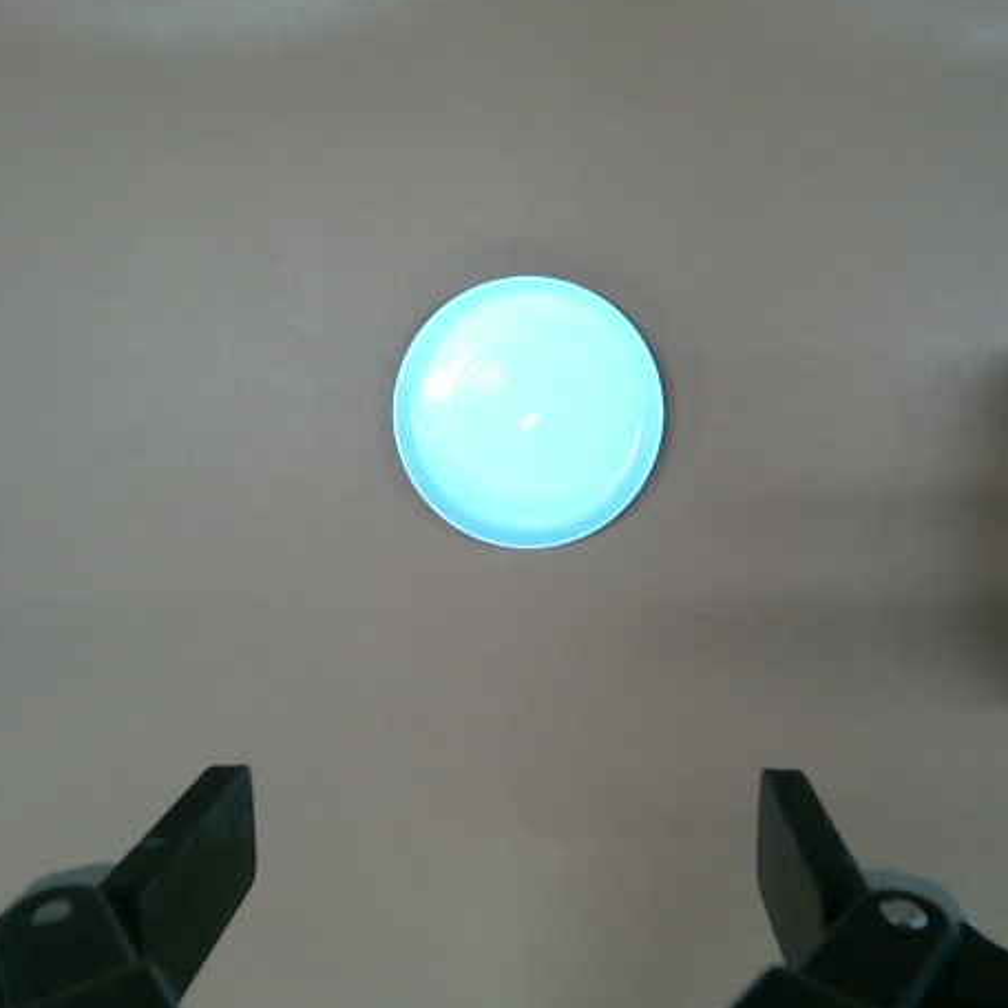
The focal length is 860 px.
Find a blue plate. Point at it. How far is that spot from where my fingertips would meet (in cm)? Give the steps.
Where the fingertips would meet: at (505, 817), depth ≈ 16.4 cm
Blue plate: at (531, 405), depth ≈ 60.1 cm
Ahead = object depth − fingertip depth = 60.1 − 16.4 = 43.7 cm
Right of the fingertips ≈ -0.9 cm
Down from the fingertips ≈ -12.4 cm
Distance = √(ahead² + right² + down²) = √(43.7² + (-0.9)² + (-12.4)²) = 45.4 cm
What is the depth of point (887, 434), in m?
0.60
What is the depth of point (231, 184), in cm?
59.9
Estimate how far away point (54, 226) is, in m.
0.61
